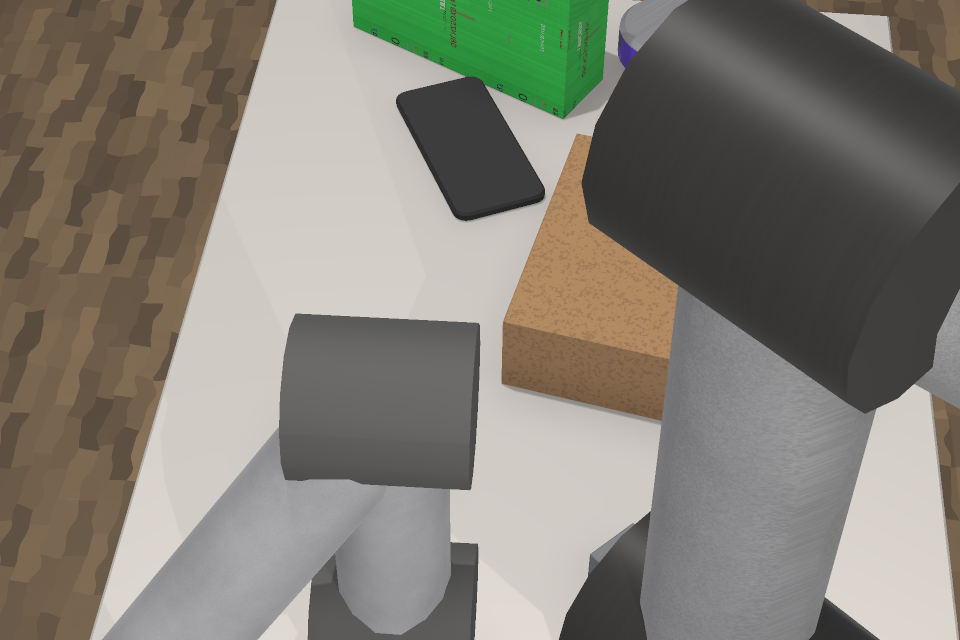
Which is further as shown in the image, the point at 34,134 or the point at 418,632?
the point at 34,134

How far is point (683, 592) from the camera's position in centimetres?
72.9

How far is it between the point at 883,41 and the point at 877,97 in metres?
0.937

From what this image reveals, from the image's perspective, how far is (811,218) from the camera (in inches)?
20.87

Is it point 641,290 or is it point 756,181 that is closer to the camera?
point 756,181

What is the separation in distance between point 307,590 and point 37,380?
112.3 cm

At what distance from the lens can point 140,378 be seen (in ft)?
6.842

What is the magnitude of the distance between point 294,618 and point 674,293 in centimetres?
33.9

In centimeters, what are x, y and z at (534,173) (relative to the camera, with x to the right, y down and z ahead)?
(4.3, -11.6, 130.7)

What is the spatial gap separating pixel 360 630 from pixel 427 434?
179mm

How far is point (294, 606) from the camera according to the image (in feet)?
3.437

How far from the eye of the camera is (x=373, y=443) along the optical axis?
74.5 centimetres

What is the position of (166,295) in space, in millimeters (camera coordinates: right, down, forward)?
(-413, -32, 2182)

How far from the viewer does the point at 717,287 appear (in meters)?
0.567

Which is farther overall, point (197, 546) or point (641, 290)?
point (641, 290)

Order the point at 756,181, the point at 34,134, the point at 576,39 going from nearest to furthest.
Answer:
the point at 756,181
the point at 576,39
the point at 34,134

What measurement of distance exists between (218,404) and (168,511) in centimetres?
9.4

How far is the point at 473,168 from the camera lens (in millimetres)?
1311

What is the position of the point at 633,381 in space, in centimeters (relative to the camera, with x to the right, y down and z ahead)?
(10.5, 4.2, 112.8)

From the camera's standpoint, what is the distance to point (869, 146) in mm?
528

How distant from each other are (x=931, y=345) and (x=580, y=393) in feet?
1.886

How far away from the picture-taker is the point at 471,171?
4.292 ft

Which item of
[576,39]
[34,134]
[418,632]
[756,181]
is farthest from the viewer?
[34,134]
